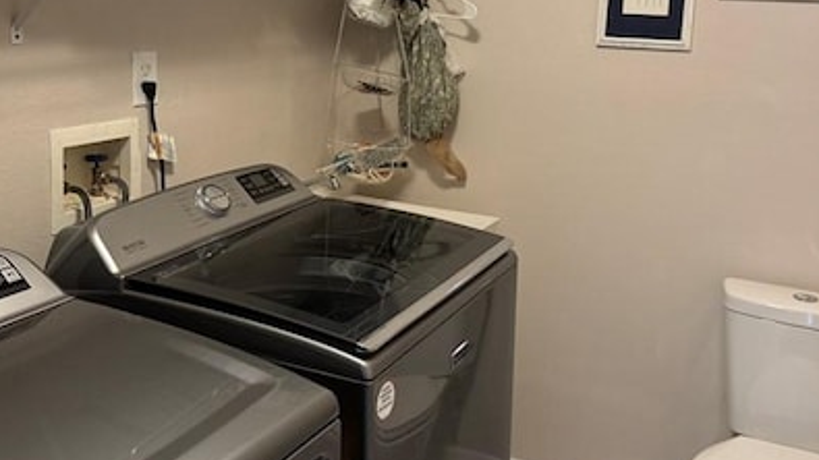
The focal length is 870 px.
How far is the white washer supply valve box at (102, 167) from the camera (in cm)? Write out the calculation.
Edges: (136, 117), (52, 233)
Physical size ≈ 30.3 cm
Size in pixels = √((136 − 52)² + (233 − 117)²) = 143 px
Distance from the camera = focal length × physical size ÷ size in pixels = 870 × 30.3 ÷ 143 = 184.3 cm
